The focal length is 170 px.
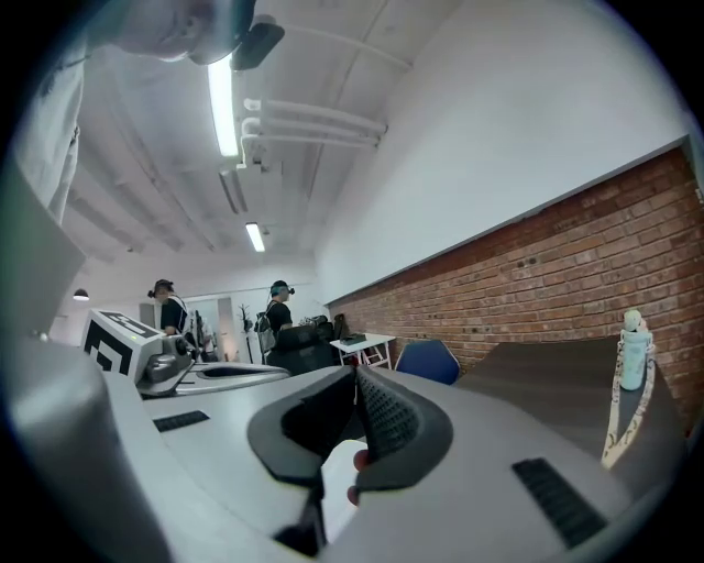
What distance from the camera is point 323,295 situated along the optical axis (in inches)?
177.00

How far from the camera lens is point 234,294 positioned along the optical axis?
406.0 centimetres

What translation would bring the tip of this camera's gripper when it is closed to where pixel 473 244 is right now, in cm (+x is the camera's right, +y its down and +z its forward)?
(85.6, -32.9, 91.1)

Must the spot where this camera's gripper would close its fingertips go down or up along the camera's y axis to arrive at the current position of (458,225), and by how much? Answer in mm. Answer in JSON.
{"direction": "up", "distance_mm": 437}

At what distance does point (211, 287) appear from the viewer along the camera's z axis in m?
3.883

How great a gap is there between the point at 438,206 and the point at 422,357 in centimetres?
114.9

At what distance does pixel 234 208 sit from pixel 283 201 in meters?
1.019

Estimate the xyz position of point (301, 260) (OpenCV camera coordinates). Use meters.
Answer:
(-1.596, -0.714, 4.911)

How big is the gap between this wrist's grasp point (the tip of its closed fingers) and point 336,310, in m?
4.299

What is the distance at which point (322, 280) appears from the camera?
14.473 ft

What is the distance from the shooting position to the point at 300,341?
1.358 m

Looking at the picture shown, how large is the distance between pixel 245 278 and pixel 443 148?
5071 mm

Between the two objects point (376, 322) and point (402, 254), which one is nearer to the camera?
point (402, 254)

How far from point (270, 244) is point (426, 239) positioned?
437.7 centimetres

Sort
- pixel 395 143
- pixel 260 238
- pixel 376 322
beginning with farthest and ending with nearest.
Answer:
1. pixel 260 238
2. pixel 376 322
3. pixel 395 143

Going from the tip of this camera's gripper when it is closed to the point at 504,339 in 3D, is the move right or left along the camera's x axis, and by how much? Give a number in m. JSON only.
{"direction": "right", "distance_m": 1.004}

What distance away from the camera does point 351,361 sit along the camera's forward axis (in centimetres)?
283.6

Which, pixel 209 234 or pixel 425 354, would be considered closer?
pixel 425 354

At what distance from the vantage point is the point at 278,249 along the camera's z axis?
4691 millimetres

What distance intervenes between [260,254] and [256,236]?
60.88 inches

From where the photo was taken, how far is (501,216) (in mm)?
704

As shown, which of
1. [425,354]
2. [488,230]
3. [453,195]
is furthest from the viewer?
[425,354]

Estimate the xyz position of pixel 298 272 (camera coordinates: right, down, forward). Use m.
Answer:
(-1.659, -0.336, 4.805)

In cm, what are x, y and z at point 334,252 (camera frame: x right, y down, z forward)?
(-38.6, -62.4, 327.9)

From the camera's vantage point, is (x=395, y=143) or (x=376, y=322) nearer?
(x=395, y=143)

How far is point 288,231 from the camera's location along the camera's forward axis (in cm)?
393.5

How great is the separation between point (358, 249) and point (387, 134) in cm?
147.9
